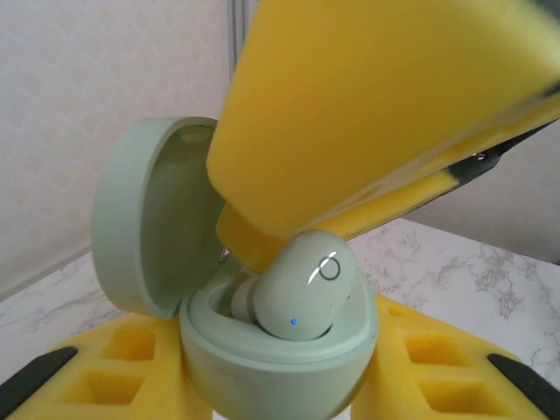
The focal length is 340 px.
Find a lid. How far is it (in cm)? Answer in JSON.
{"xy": [156, 248], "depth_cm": 7.2}
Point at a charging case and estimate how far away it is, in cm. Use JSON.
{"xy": [162, 269], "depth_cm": 7.4}
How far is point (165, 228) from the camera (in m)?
0.075
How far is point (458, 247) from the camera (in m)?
0.609
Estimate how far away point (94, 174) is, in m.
0.571
